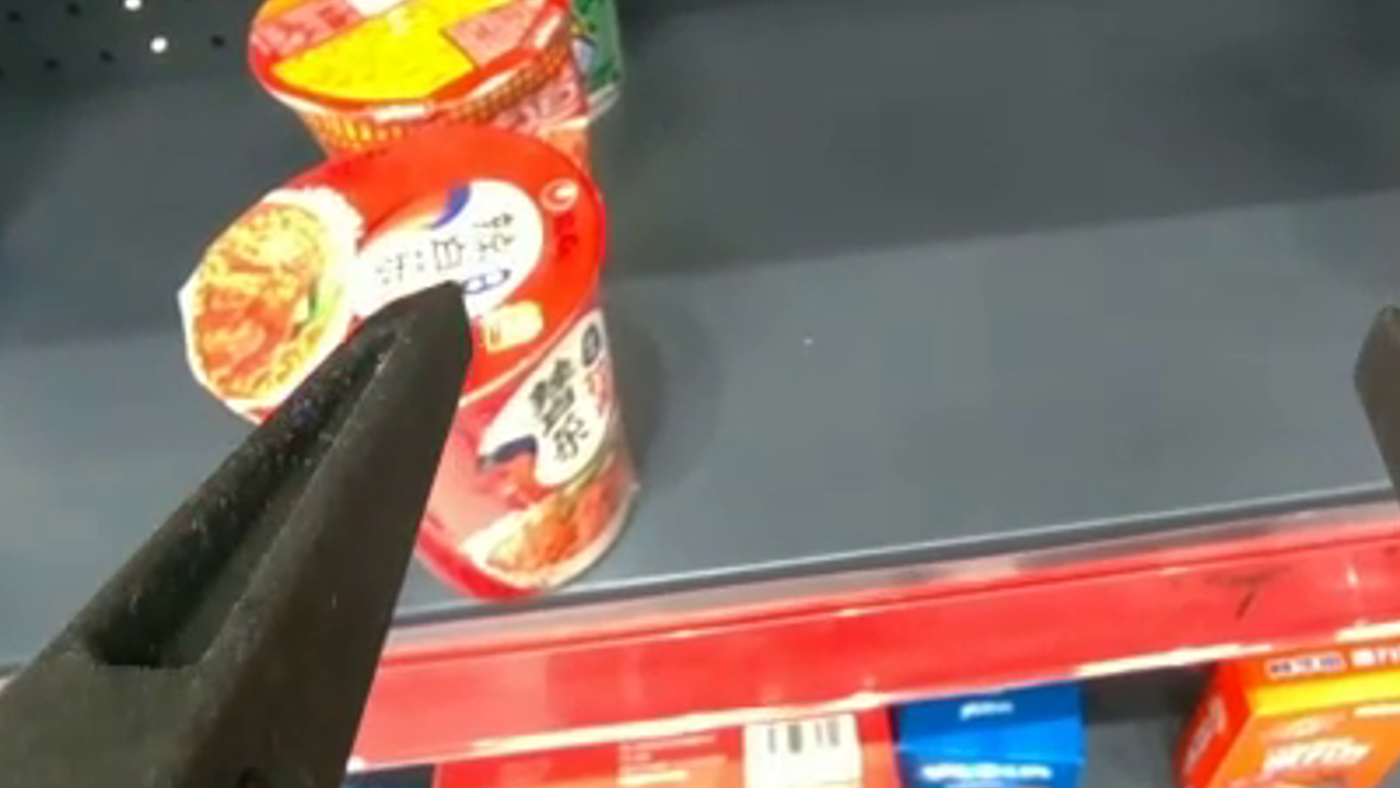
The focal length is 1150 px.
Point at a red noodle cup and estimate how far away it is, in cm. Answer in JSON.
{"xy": [414, 33], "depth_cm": 32.3}
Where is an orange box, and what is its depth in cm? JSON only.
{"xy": [1317, 716], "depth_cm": 56.9}
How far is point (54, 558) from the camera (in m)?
0.353
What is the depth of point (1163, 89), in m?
0.458
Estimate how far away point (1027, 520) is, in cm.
33.7
